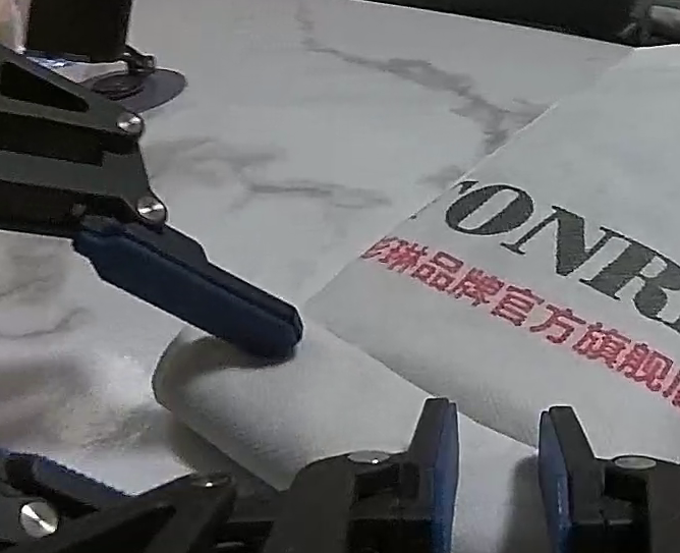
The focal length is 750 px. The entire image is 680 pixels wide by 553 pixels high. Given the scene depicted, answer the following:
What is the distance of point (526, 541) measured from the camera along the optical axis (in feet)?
0.427

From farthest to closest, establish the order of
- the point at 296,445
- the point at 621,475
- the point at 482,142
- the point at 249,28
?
1. the point at 249,28
2. the point at 482,142
3. the point at 296,445
4. the point at 621,475

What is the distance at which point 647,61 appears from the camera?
29.5cm

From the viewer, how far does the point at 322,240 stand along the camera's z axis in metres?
0.291

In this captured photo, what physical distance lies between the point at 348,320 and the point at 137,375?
2.88 inches

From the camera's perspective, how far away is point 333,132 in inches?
14.82

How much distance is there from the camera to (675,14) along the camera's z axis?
112.3cm

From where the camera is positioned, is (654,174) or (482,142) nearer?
(654,174)

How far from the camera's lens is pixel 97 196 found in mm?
169

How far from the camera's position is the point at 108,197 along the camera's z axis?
171mm

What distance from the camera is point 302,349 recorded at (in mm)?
196

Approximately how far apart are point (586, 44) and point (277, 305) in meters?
0.395

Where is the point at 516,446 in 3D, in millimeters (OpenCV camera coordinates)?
(35, 34, 147)

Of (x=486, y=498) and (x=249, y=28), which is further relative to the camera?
(x=249, y=28)

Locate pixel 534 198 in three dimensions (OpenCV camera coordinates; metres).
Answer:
(0.061, -0.025, 0.232)

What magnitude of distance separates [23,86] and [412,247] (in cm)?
12.1

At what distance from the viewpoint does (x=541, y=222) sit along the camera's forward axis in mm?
222

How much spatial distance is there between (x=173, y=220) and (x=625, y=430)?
0.209 metres

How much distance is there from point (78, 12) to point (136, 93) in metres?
0.071

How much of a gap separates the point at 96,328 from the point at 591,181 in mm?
175

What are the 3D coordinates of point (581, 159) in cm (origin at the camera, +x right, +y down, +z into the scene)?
(8.1, -4.0, 24.5)

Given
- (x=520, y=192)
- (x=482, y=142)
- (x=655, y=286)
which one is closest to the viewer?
(x=655, y=286)

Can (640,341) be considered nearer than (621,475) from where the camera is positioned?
No
